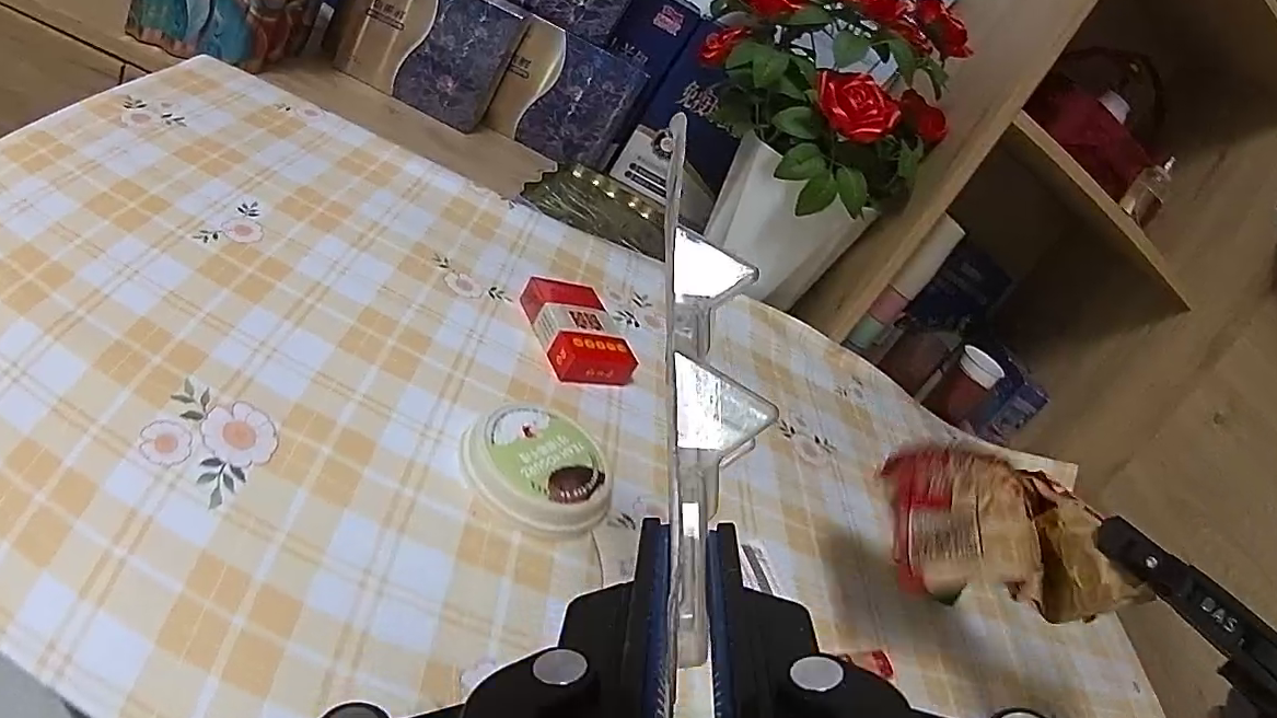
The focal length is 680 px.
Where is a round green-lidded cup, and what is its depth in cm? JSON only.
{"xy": [542, 476], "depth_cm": 34.1}
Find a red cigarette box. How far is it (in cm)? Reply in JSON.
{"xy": [580, 334], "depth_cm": 45.5}
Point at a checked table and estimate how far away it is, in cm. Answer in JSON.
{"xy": [142, 252], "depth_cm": 29.8}
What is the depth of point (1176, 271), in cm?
75.3
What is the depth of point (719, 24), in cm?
78.8
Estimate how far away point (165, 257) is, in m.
0.31
